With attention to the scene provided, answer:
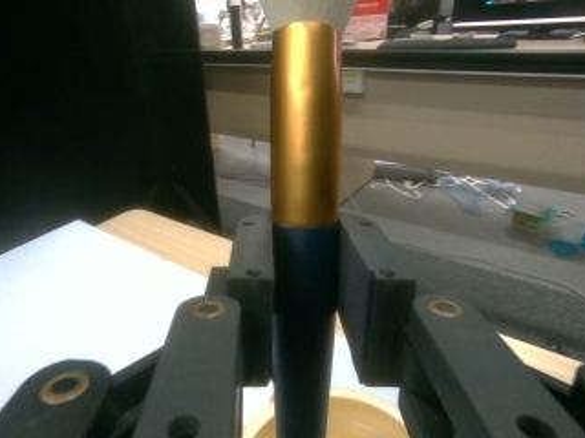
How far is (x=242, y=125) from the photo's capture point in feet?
6.08

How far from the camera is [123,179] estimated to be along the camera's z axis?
1198 mm

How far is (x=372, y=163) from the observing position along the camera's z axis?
208.5cm

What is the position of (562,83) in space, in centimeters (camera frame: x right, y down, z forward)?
(73.4, -37.3, 113.1)

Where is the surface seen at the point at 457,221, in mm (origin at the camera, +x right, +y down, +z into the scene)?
(690, 11, 1711)

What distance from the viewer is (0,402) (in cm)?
29.4

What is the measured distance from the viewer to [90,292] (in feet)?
1.34

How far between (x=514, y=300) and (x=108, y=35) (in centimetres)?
145.4

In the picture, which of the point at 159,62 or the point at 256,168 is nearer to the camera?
the point at 159,62

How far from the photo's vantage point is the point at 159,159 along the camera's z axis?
4.384 ft

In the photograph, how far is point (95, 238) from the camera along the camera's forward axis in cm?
51.1

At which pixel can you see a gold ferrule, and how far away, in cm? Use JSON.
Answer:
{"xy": [304, 128], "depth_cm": 8.1}

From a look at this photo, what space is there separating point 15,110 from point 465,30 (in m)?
1.56

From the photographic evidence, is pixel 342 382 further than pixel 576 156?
No

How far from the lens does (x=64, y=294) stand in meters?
0.41

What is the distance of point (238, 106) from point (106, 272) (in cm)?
149.1

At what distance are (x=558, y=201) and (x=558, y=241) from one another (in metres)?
0.28
